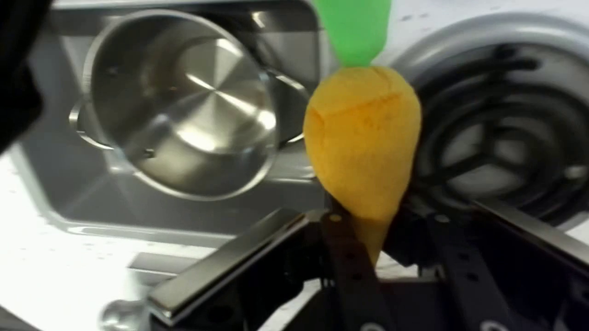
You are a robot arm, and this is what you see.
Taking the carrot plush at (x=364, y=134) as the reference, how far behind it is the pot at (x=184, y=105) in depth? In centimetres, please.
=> 13
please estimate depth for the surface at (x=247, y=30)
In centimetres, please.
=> 20
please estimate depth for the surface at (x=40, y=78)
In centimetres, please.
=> 26
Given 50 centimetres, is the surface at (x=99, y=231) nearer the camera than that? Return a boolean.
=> True
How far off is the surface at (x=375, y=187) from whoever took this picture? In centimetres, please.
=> 13
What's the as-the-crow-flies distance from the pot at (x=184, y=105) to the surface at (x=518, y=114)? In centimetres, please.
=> 21
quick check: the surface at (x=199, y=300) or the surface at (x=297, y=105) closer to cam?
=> surface at (x=199, y=300)
